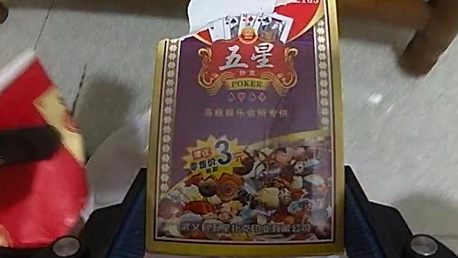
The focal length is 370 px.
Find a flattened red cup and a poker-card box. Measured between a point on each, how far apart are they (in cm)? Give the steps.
Flattened red cup: at (27, 168), depth ≈ 15.9 cm
Poker-card box: at (248, 132), depth ≈ 10.5 cm
Gap in the image plane ≈ 11.5 cm
Depth gap = 15.9 - 10.5 = 5.4 cm
Straight-line distance = sqrt(gap in the image plane^2 + depth gap^2) = sqrt(11.5^2 + 5.4^2) = 12.7 cm
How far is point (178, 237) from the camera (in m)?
0.097
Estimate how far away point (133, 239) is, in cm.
8.9
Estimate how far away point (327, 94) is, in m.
0.108
